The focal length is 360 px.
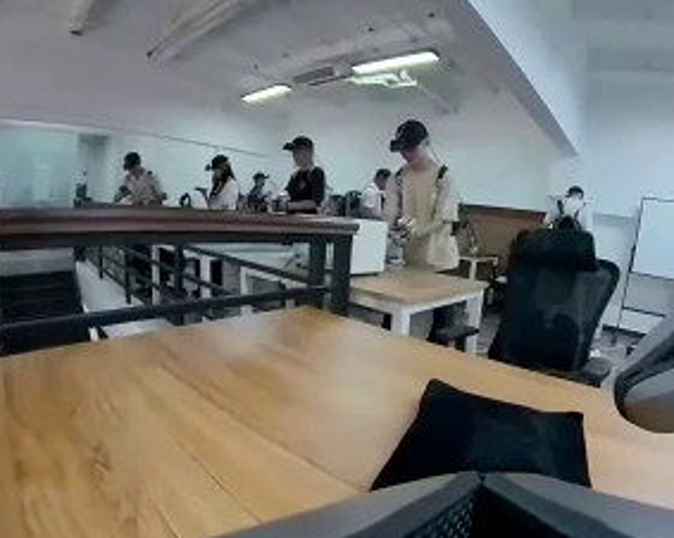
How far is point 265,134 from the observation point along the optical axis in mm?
6955

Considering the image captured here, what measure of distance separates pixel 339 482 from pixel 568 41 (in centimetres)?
382.8

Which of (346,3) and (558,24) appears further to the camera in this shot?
(346,3)

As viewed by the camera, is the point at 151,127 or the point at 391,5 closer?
the point at 391,5

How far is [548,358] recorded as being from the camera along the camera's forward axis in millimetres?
1293

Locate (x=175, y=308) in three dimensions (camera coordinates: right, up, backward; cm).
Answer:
(-41.9, -9.4, -95.7)

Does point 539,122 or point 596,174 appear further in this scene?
point 596,174

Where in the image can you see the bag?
[484,439]

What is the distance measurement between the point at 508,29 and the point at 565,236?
4.502 feet

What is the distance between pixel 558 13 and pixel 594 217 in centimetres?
228.0

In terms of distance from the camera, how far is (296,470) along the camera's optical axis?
0.361 meters

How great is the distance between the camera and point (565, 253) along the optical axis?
4.225ft

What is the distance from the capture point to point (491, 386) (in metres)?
0.557

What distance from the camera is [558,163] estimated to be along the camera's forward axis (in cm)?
370.4

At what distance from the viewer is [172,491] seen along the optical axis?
12.61 inches

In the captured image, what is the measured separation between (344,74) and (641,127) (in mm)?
3694

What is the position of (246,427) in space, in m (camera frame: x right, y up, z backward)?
(-0.120, -0.191, -0.441)

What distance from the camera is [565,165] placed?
11.935ft
